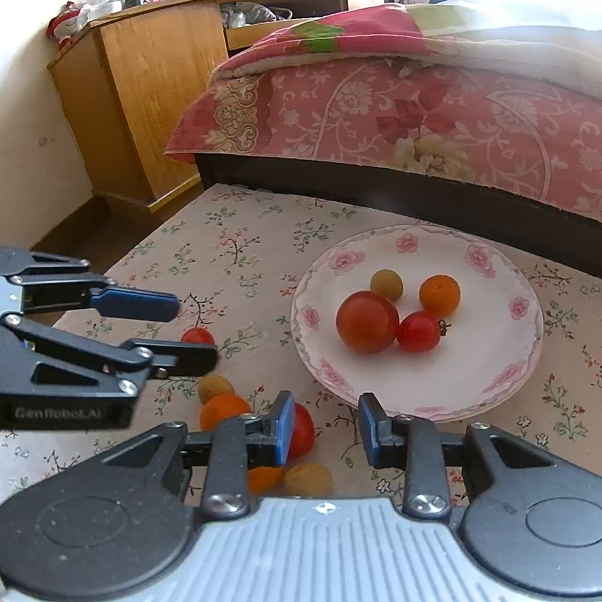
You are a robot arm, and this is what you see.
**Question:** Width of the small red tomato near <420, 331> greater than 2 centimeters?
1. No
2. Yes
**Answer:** 2

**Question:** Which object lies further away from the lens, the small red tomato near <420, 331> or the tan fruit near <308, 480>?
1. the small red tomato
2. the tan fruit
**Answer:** 1

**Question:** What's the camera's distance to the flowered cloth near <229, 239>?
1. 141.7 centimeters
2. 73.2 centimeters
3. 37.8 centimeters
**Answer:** 3

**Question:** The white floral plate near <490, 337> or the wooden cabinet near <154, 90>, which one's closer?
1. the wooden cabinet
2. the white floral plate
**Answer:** 2

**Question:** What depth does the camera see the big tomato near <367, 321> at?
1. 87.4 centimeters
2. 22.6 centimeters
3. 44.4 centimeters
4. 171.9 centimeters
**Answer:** 2

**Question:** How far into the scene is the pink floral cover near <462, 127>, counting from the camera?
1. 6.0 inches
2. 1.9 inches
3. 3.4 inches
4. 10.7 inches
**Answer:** 4

